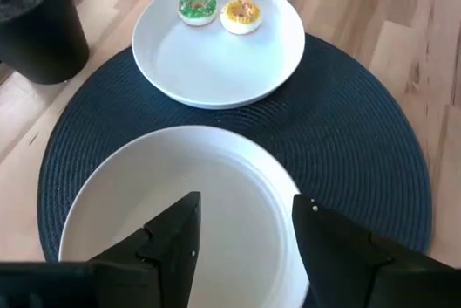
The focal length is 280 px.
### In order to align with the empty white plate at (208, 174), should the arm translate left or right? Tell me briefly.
Left.

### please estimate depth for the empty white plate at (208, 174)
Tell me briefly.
Roughly 26.9 cm from the viewpoint.

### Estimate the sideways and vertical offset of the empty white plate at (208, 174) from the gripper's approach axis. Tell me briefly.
Go 2.8 cm to the left and 5.0 cm down.

